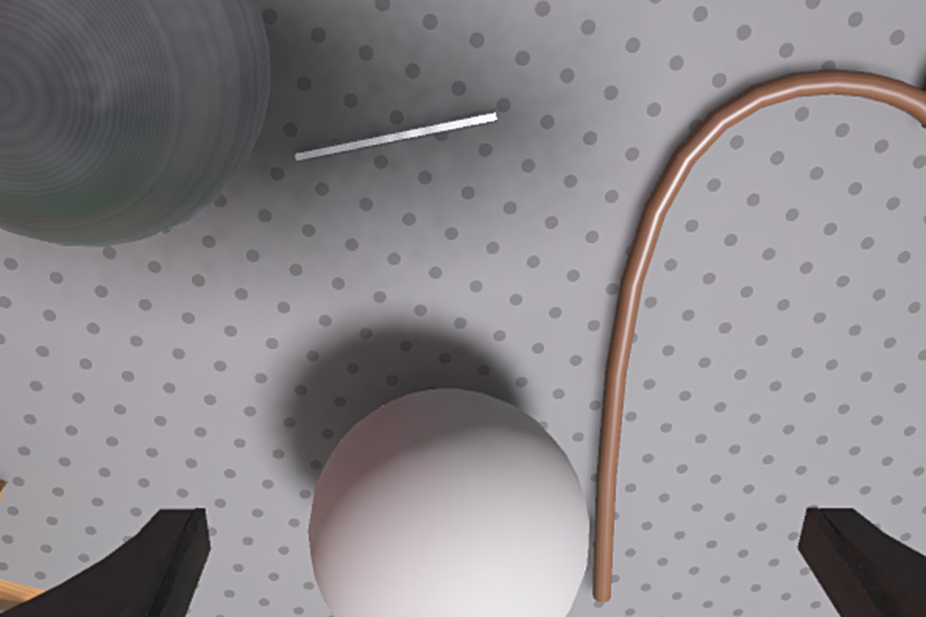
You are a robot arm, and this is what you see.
### Determine the lateral and vertical displacement of the end effector required to align it with the driver bit in the gripper's own frame. Report lengths in m. Format: JSON Positive means left and up.
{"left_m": 0.018, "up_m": 0.036}

### Teleop question: on the wrist feed, do I drive up or down to aim at the ball at 91,83? Format: JSON
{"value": "up"}

### Figure out the three-component gripper-frame offset to the ball at 448,528. Report lengths in m. Format: JSON Count left and up and forward as positive.
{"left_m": 0.007, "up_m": -0.032, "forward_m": 0.039}

### Needed: the hand-frame displacement taking the fingertips to the spot at 836,114. Report lengths in m. Format: JSON Count left and up and forward as positive.
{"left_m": -0.084, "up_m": 0.040, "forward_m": 0.099}

### What's the horizontal offset of the spot at 448,363 from the tool tip in this view in m? Format: JSON Count left as positive.
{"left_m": 0.006}

### Which way is the ball at 91,83 from the fingertips, left or right, and how far in m? Format: JSON Count left as positive.
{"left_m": 0.059}

